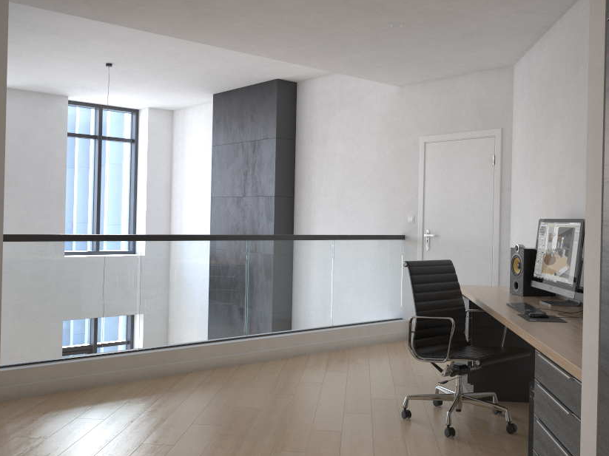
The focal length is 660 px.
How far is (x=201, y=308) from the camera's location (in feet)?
17.8

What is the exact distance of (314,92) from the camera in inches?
320

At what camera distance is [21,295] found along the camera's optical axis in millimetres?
4500

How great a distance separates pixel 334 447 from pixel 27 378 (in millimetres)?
2209

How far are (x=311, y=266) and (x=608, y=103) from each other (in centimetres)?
429

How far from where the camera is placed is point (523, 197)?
18.2 ft

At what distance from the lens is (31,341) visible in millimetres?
4554

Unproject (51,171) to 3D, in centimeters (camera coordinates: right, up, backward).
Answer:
(-372, 84, -963)

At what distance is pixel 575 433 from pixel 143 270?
355cm

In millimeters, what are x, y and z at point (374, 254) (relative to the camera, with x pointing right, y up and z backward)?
(712, -272, -6719)

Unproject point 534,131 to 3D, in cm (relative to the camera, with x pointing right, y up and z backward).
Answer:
(184, 77, -523)

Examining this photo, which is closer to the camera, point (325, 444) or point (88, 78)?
point (325, 444)

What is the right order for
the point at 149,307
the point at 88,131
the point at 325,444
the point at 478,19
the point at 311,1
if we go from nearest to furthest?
1. the point at 325,444
2. the point at 311,1
3. the point at 478,19
4. the point at 149,307
5. the point at 88,131

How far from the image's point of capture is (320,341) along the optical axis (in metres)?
6.15

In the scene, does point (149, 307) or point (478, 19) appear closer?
point (478, 19)

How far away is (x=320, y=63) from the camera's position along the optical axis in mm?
6101

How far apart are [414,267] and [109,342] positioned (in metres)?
2.36

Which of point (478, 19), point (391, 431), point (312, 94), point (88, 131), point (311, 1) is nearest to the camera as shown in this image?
point (391, 431)

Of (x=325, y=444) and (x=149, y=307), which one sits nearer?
(x=325, y=444)

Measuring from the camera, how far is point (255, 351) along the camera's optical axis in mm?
5671

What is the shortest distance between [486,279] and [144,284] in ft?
10.4

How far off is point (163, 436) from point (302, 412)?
0.94 m

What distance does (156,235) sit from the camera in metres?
5.12
